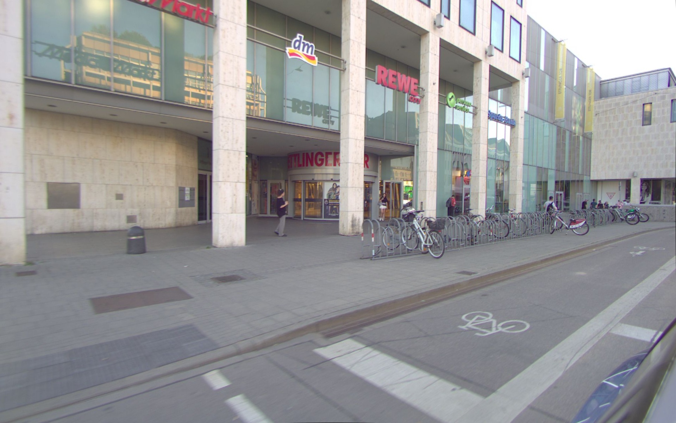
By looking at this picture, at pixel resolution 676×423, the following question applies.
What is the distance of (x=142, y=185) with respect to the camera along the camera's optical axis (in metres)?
14.4

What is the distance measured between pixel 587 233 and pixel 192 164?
17.6 meters

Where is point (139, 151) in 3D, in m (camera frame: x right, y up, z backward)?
(-7.91, 2.19, -14.27)

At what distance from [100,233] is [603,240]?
1782 centimetres

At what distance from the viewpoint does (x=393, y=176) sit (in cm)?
2298

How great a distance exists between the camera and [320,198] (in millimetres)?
21374

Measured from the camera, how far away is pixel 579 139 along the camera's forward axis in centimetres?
4085

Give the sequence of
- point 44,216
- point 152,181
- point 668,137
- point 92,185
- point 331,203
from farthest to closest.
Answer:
point 668,137
point 331,203
point 152,181
point 92,185
point 44,216

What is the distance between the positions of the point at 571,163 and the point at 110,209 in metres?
44.0

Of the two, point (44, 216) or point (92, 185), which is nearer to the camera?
point (44, 216)

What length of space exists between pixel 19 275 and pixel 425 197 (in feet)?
48.2

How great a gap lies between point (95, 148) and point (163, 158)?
2.43 meters

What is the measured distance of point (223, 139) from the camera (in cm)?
1025

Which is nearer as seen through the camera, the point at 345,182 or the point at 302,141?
the point at 345,182

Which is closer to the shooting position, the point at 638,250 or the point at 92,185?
the point at 638,250

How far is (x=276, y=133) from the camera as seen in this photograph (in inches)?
639

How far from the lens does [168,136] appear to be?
15.0m

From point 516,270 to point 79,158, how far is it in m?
14.7

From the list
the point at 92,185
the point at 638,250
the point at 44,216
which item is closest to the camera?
the point at 638,250

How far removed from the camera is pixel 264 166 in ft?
81.6

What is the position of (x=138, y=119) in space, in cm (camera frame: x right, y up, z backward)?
(-764, 331, -1368)

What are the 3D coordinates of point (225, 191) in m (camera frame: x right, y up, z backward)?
(-3.19, 0.46, -10.33)

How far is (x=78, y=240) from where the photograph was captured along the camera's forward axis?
10.9m
